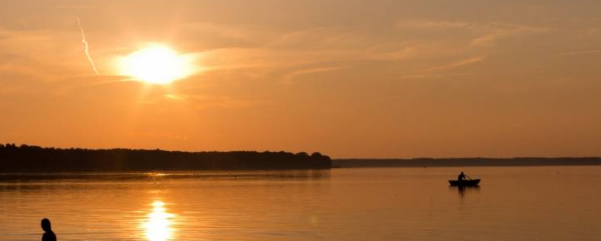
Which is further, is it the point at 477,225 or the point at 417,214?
the point at 417,214

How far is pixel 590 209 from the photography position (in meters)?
60.5

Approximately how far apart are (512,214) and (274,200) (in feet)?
76.4

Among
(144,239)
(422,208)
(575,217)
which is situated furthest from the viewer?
(422,208)

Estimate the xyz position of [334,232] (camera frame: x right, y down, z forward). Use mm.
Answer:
(1623, 5356, 43922)

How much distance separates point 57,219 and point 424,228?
21379mm

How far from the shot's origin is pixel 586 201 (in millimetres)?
69826

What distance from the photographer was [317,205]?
217 feet

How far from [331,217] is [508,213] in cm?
1138

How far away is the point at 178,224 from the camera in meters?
49.5

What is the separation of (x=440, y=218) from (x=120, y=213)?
20.6 meters

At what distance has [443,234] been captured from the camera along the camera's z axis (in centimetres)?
4227

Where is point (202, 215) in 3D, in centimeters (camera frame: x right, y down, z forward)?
(-604, 586, 5714)

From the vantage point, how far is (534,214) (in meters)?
55.5

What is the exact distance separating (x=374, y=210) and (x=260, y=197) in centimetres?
2063

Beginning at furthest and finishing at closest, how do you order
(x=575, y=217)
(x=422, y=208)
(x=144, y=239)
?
(x=422, y=208) > (x=575, y=217) > (x=144, y=239)

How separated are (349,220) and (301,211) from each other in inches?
325

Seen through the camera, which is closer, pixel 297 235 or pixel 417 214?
pixel 297 235

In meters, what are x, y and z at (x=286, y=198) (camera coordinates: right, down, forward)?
(-1.19, 6.62, 77.98)

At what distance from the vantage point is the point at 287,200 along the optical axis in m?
74.9

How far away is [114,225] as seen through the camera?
48652mm

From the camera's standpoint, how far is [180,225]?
158 feet
